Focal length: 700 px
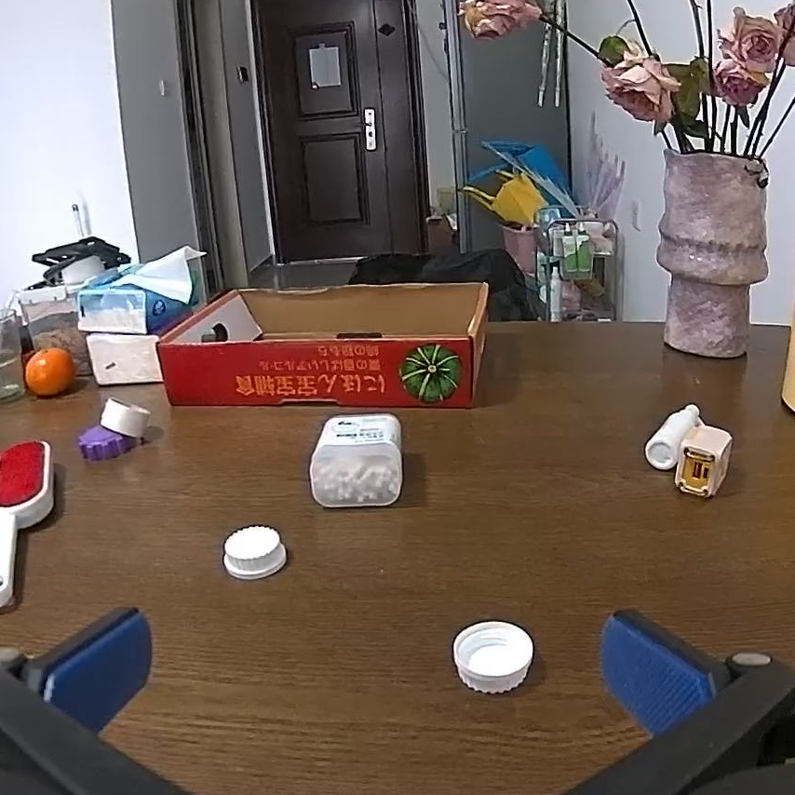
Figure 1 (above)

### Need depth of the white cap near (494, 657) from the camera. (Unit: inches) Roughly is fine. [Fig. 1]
13 inches

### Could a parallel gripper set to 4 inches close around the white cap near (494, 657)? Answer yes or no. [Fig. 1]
yes

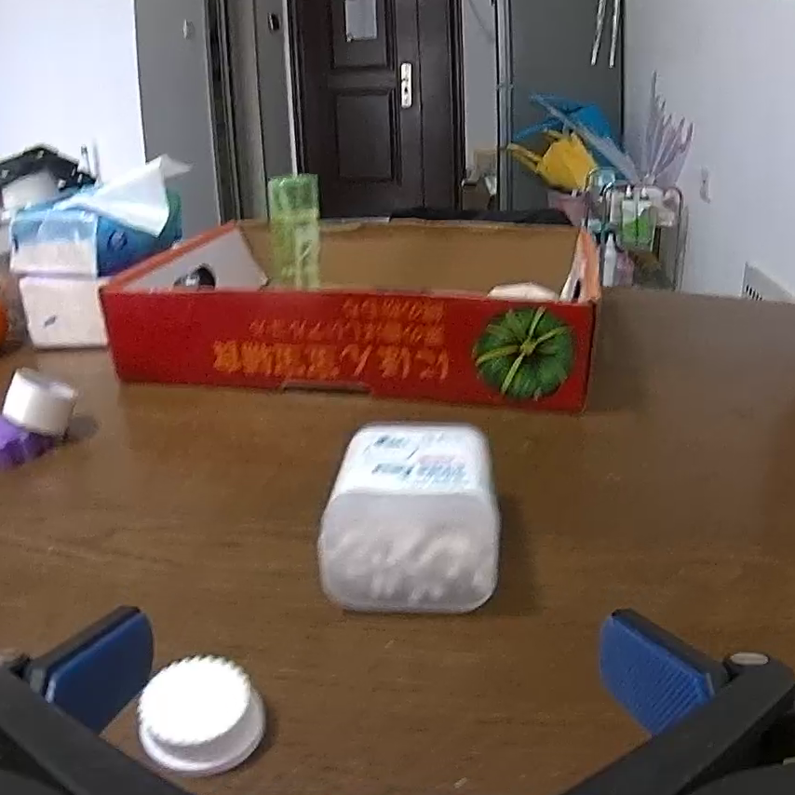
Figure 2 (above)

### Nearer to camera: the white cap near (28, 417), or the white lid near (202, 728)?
the white lid

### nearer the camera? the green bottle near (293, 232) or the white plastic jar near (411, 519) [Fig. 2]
the white plastic jar

